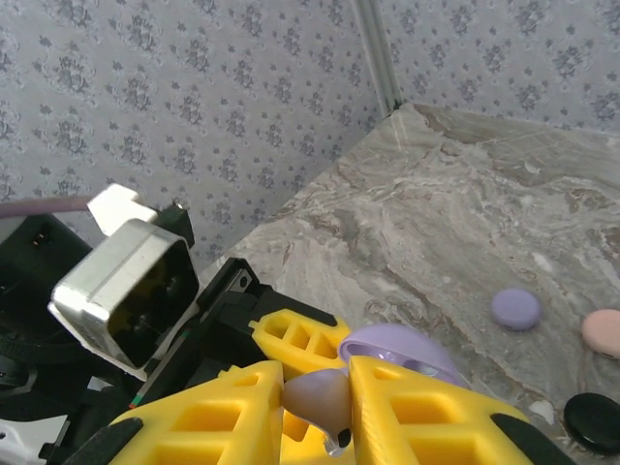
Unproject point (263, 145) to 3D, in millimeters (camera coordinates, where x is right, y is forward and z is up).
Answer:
(-94, 743, 169)

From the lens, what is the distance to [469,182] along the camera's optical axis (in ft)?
1.96

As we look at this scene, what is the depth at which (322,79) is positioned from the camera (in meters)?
0.77

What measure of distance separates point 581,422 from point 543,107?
503 millimetres

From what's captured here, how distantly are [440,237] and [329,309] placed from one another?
18.8 centimetres

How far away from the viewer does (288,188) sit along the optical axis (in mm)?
816

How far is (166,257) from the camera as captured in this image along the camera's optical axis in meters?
0.13

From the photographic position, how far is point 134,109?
0.58 meters

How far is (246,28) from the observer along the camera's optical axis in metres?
0.64

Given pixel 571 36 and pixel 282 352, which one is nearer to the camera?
pixel 282 352

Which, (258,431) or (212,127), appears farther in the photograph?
(212,127)

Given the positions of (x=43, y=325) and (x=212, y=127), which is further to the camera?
(x=212, y=127)

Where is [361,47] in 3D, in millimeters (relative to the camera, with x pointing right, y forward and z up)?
(106, 797, 390)

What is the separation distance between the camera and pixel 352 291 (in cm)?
53.6

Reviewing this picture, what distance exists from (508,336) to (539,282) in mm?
81

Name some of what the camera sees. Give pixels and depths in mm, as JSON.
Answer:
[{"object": "open lid", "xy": [392, 347], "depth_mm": 141}]

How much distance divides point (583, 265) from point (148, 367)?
0.47m

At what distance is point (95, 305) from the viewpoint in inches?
4.52
